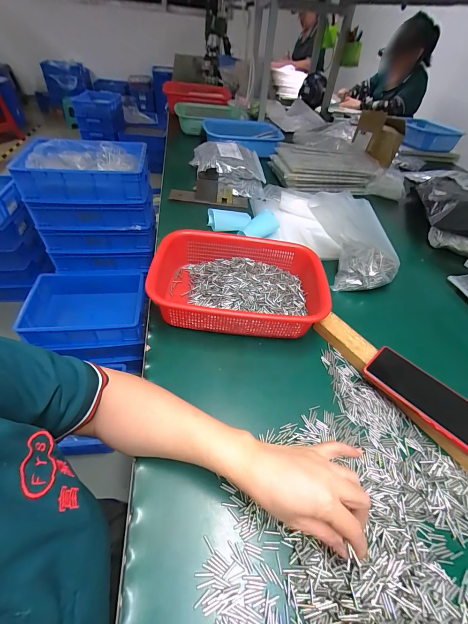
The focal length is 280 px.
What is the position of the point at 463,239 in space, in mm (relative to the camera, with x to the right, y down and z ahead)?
(552, -176, 684)

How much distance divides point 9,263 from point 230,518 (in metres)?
1.422

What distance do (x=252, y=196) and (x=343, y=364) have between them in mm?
566

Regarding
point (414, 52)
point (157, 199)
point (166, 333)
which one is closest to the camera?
point (166, 333)

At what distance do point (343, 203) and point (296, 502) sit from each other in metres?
0.465

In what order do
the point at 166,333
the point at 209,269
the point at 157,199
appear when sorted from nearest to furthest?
the point at 166,333 → the point at 209,269 → the point at 157,199

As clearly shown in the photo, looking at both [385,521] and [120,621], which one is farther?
[385,521]

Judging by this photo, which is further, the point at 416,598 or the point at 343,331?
the point at 343,331

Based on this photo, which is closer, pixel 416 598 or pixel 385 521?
pixel 416 598

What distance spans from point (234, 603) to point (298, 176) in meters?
0.903

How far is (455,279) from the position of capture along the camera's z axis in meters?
0.610

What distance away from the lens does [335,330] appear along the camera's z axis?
473 mm

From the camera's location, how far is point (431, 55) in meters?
1.402

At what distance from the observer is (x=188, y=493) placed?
12.30 inches

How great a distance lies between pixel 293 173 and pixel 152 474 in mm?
825

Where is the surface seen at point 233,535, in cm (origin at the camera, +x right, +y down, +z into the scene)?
(-0.1, 22.8, 29.0)

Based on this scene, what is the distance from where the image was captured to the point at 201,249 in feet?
1.845

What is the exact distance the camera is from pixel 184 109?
1222mm

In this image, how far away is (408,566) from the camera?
28.0 centimetres

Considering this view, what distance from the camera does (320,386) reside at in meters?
0.422

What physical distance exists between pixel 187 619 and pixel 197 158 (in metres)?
0.988

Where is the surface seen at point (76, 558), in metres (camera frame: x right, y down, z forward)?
(-0.116, 0.182, 0.210)

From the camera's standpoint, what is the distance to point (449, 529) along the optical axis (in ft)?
1.019
